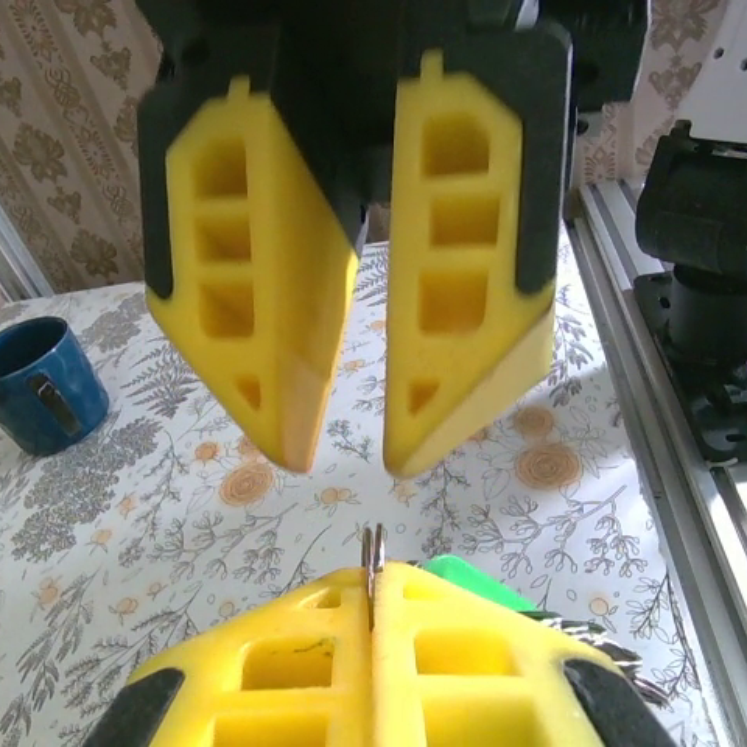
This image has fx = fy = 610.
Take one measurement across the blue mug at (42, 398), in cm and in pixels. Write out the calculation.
True span ≈ 11.6 cm
Opposite edges: (1, 332), (71, 444)
Apparent span = √((71 - 1)² + (444 - 332)²) = 132 px
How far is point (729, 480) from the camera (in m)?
0.339
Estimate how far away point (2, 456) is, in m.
0.521
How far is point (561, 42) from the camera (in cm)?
8.8
